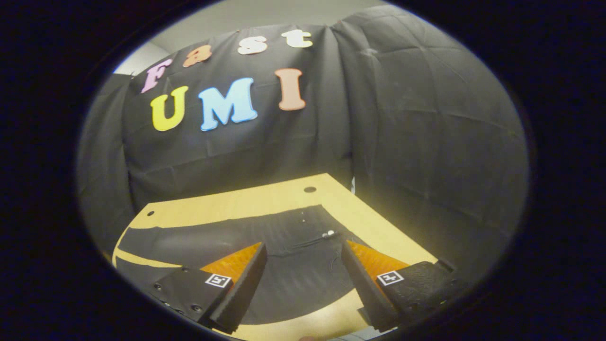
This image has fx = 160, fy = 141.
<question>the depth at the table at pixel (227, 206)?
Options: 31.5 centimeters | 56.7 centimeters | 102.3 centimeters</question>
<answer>56.7 centimeters</answer>
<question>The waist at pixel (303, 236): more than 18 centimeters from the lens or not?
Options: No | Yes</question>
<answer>Yes</answer>
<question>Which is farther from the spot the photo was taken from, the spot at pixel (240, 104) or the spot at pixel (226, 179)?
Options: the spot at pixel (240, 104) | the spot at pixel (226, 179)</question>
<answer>the spot at pixel (226, 179)</answer>
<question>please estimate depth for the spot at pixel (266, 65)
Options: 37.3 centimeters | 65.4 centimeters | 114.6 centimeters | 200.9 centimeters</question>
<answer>65.4 centimeters</answer>
